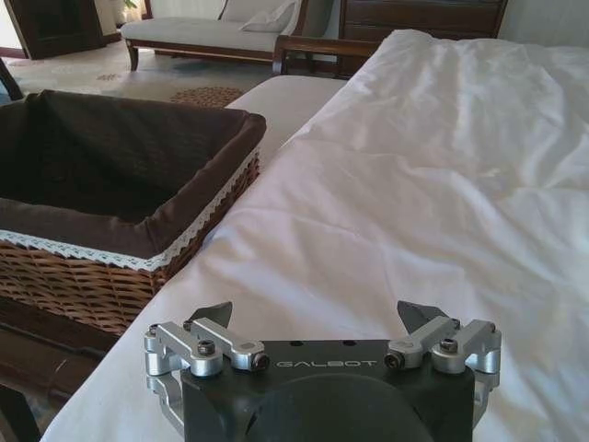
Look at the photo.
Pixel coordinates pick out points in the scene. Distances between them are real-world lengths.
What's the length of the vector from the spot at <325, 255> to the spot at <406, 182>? 18.3 cm
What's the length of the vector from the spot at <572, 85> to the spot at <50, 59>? 408.2 cm
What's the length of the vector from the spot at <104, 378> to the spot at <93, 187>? 53.6 cm
